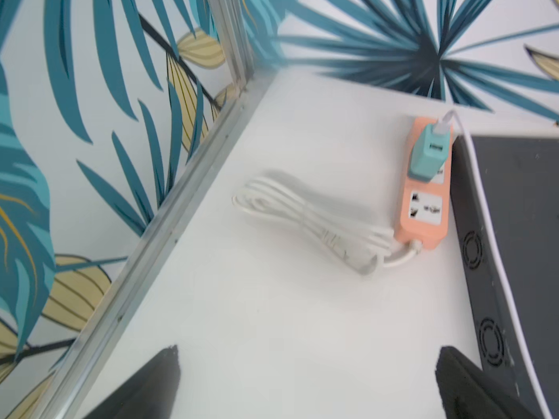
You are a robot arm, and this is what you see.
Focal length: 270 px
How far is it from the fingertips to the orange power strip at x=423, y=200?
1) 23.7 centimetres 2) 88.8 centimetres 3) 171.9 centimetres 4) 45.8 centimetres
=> 1)
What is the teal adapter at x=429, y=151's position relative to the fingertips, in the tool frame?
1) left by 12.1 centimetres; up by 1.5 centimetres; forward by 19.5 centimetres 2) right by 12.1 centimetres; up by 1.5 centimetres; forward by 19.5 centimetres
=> 2)
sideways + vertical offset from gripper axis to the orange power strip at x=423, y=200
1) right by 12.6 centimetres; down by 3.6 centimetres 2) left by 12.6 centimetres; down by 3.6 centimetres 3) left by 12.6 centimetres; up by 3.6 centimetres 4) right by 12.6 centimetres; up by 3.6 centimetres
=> 1)
